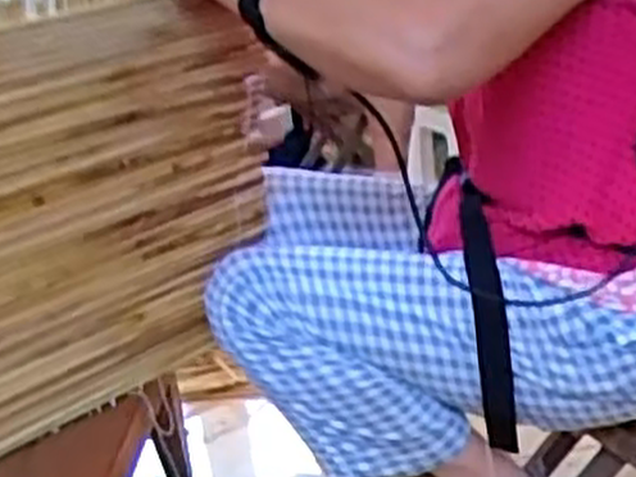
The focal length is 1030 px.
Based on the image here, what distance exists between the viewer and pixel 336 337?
0.995 meters

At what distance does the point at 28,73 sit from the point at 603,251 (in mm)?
526

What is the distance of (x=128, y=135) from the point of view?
0.931 m

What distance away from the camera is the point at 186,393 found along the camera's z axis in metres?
1.623

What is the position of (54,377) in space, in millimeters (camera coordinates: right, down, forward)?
(-259, 137, 1008)

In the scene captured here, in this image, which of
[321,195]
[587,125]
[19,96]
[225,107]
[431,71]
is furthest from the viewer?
[321,195]

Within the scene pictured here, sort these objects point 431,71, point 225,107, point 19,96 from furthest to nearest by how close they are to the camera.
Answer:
1. point 225,107
2. point 19,96
3. point 431,71

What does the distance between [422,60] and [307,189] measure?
0.436 m

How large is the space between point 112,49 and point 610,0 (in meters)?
0.416

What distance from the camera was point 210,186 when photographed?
1.061 meters

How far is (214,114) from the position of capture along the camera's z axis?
1.015 m

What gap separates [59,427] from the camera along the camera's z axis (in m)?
1.037

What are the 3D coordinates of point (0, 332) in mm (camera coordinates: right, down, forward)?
(-286, 85, 926)

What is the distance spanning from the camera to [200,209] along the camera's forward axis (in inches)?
41.74

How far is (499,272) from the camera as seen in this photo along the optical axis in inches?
39.59

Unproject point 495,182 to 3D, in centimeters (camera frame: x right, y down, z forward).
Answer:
(17.0, -5.3, 98.7)

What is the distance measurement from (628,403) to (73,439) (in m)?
0.556

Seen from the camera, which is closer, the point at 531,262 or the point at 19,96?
the point at 19,96

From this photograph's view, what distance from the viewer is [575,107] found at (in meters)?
0.913

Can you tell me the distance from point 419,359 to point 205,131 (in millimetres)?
305

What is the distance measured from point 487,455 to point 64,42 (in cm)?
58.2

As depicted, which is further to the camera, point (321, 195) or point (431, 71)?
point (321, 195)

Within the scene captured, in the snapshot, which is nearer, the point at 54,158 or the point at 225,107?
the point at 54,158
